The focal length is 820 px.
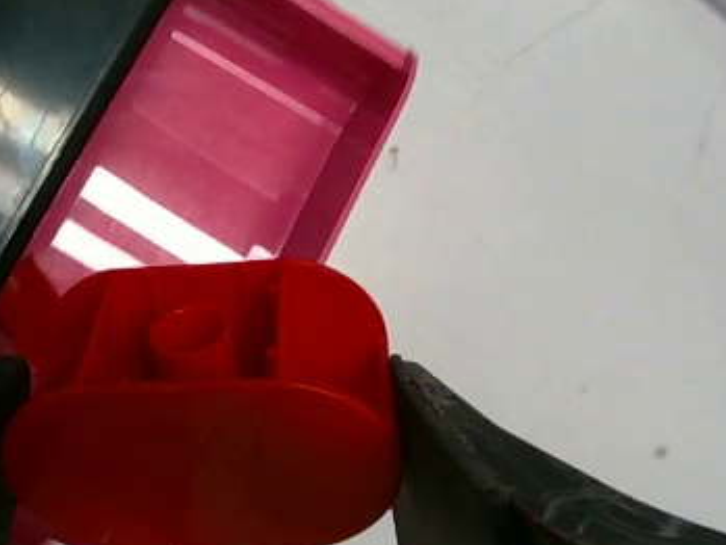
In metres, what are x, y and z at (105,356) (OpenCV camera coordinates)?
(-0.039, 0.013, 0.121)

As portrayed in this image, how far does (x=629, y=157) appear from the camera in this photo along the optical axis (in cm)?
44.3

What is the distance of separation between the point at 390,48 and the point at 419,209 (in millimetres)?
187

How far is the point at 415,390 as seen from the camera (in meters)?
0.127

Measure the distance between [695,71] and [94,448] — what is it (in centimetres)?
42.7

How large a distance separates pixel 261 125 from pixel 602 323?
26.1 cm

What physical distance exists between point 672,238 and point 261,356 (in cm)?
36.9

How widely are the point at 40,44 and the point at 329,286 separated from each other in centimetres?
8.3

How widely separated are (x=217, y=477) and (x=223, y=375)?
0.050ft

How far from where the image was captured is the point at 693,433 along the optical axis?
1.478 ft

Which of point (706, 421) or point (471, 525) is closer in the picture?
point (471, 525)

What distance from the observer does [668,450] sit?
1.458 ft

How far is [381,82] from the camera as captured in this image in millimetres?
221

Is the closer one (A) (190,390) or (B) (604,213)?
(A) (190,390)

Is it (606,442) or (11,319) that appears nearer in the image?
(11,319)

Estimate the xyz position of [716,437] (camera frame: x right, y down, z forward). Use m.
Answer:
(0.182, 0.087, 0.456)

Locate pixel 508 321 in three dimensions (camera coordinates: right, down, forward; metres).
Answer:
(0.069, 0.024, 0.414)

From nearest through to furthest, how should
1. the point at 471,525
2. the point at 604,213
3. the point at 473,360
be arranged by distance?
the point at 471,525
the point at 473,360
the point at 604,213

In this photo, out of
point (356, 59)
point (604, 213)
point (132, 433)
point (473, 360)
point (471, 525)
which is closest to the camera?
point (471, 525)

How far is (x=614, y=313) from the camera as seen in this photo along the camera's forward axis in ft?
1.430

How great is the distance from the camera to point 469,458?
9.8 cm

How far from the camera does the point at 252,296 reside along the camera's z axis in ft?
0.440

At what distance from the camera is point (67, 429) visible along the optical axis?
0.112 m
